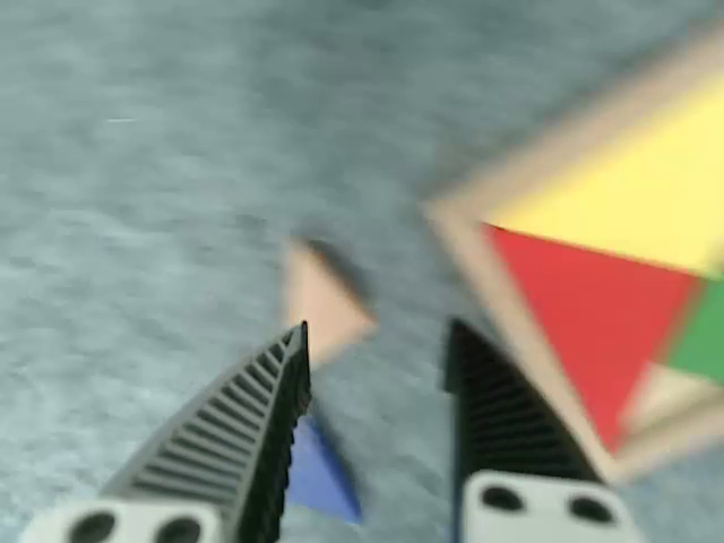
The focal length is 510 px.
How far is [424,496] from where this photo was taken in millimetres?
194

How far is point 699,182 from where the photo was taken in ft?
0.454

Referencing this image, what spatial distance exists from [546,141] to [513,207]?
21 mm

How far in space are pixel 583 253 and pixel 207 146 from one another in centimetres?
11.0

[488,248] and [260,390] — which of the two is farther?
[488,248]

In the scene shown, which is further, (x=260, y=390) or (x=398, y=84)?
(x=398, y=84)

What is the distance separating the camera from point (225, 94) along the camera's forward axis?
0.136 metres

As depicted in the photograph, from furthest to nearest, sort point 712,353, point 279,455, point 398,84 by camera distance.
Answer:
point 712,353 > point 398,84 > point 279,455

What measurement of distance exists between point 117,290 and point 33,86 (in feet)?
0.197

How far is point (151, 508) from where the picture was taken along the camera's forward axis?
0.072 m

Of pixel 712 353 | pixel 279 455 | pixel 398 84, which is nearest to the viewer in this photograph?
pixel 279 455

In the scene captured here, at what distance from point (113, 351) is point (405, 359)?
9.4 centimetres

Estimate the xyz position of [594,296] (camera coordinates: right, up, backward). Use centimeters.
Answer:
(6.9, -0.7, -15.2)

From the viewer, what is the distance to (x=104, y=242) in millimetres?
151

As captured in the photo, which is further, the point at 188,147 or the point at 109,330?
the point at 109,330

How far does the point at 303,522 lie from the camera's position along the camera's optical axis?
19.8 centimetres

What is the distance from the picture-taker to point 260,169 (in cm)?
14.4

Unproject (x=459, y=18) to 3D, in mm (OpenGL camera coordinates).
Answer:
(25, 64, -130)

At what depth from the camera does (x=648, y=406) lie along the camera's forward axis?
0.180 meters

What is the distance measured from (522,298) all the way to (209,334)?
9.7 cm

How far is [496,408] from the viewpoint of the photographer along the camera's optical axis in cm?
9.4

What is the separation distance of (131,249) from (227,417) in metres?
0.081

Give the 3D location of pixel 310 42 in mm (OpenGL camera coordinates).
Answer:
(-13, 59, -131)
